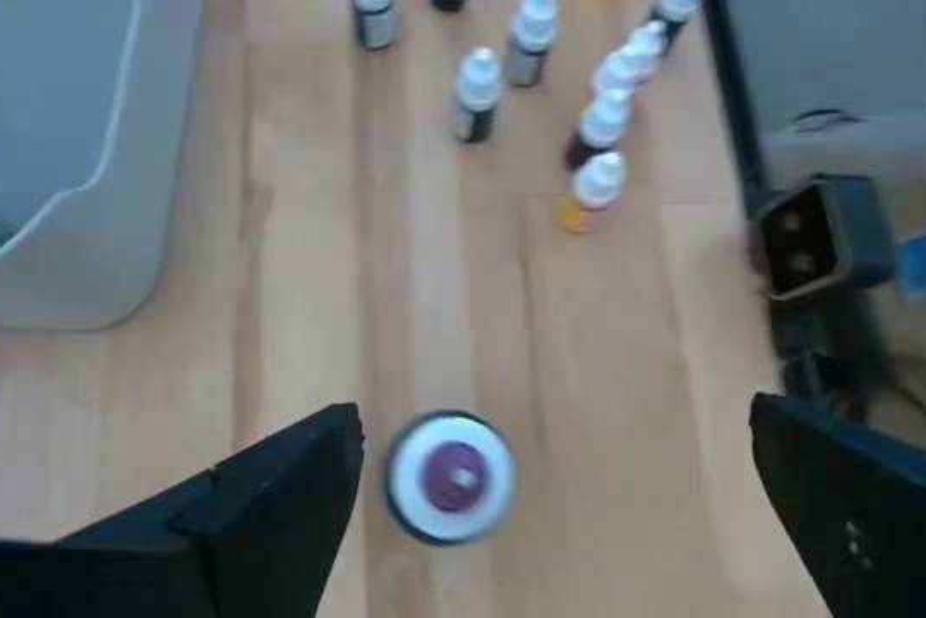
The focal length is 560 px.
jaw tip to the bottle located at [602, 174] distance: 5 inches
